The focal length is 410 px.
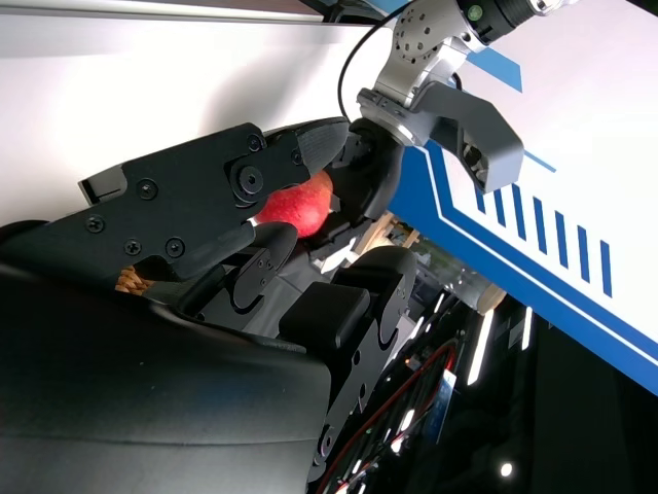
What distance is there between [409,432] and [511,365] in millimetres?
1454

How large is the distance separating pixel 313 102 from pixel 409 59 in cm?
16.1

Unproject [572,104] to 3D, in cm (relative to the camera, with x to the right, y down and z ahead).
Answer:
(53.6, -32.3, 89.4)

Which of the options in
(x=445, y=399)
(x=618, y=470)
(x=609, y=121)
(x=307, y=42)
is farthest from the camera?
(x=445, y=399)

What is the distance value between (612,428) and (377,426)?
114.34 inches

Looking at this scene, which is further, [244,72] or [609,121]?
[609,121]

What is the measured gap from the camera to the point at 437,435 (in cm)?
432.4

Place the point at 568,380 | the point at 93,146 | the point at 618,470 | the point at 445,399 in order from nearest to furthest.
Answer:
the point at 93,146 → the point at 618,470 → the point at 568,380 → the point at 445,399

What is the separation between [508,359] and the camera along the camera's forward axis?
419.3 centimetres

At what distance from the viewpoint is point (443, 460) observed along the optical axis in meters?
3.99

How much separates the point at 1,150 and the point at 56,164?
0.03 metres

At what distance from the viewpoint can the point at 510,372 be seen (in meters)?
4.03

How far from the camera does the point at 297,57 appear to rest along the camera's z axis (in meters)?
0.39

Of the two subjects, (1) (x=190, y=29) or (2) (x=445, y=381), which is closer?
(1) (x=190, y=29)

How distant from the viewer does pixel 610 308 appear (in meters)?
1.07

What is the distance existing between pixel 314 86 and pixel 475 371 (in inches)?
180.50

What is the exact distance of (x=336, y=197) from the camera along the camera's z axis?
38.8 cm

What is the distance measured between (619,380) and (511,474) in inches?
43.12

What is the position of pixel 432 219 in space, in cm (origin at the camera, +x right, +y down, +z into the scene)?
(29.9, -8.9, 121.0)

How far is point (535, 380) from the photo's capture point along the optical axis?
11.945ft

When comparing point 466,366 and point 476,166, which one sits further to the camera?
point 466,366

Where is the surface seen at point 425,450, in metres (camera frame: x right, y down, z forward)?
(1.009, 2.168, 4.354)

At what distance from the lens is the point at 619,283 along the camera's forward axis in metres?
1.04
